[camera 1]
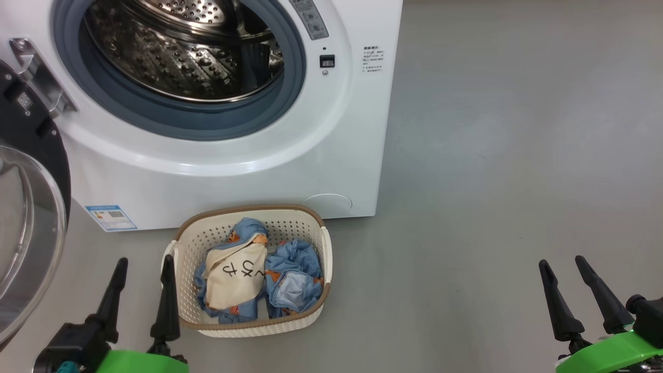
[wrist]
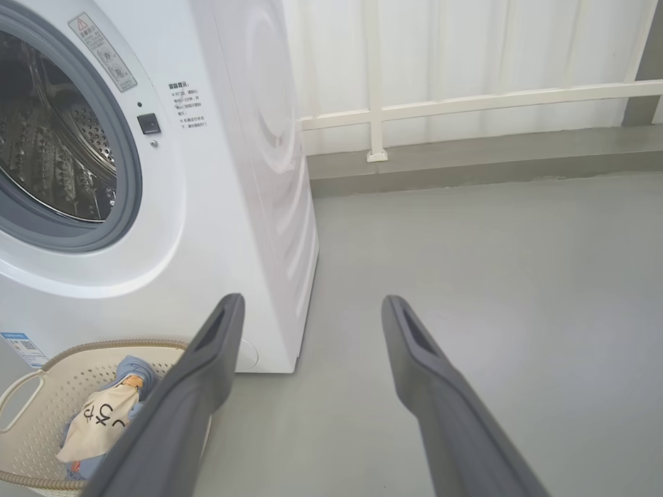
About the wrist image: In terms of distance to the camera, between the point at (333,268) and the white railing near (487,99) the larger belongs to the white railing near (487,99).
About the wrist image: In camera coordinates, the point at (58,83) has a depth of 70.5 cm.
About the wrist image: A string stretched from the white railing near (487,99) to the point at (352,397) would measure 108.3 cm.
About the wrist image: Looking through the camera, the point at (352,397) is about 59.0 cm away.
